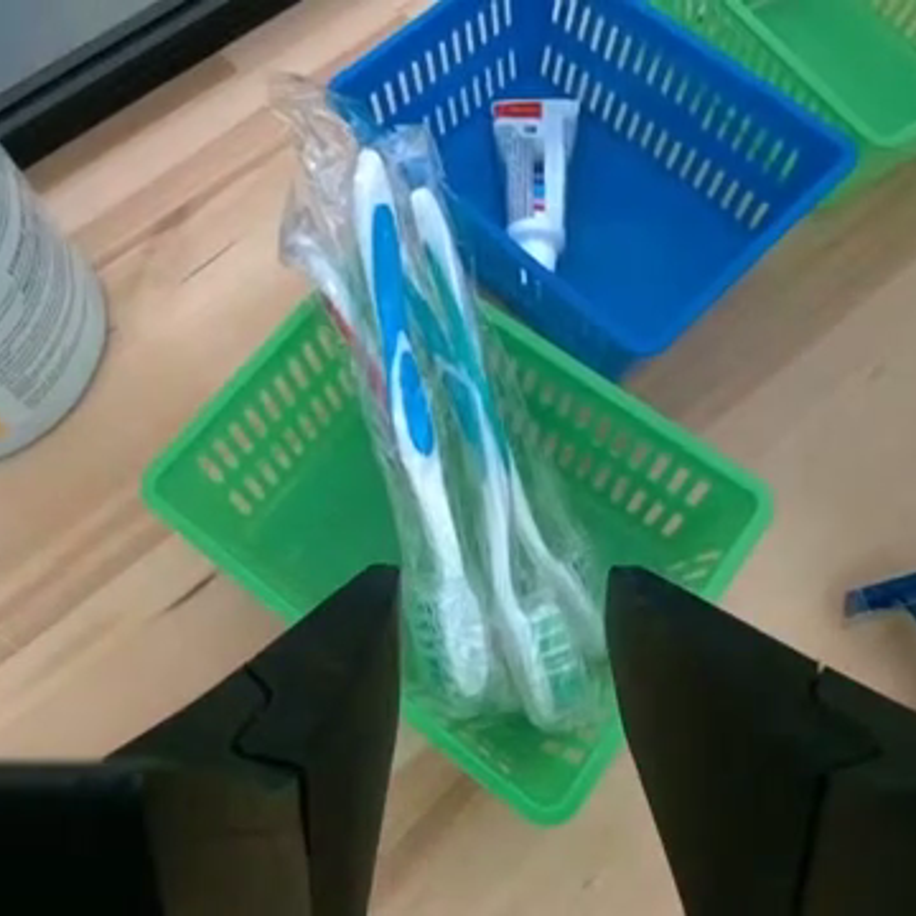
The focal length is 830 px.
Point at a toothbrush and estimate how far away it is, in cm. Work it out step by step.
Location: (454, 622)
Opposite edges: (354, 192), (465, 699)
Size in pixels = √((465 - 354)² + (699 - 192)²) = 519 px
Physical size ≈ 14.7 cm
Distance = focal length × physical size / size in pixels = 830 × 14.7 / 519 = 23.5 cm
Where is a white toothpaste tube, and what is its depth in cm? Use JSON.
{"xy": [538, 123], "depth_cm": 34.0}
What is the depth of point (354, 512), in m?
0.29
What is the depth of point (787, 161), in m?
0.29
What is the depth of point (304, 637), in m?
0.08
